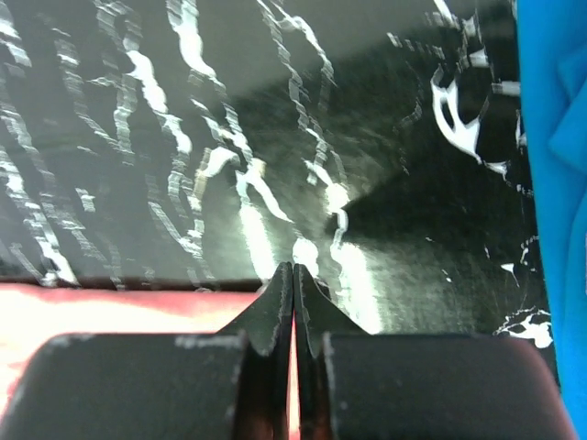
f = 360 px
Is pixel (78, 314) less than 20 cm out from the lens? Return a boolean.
false

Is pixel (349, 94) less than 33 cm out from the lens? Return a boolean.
true

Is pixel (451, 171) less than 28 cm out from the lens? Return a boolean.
true

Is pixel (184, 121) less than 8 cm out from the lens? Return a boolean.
false

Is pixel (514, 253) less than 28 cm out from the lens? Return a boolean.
true

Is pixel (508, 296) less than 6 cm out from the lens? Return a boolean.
false

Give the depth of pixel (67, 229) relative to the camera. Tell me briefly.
Pixel (67, 229) is at a depth of 25.9 cm.

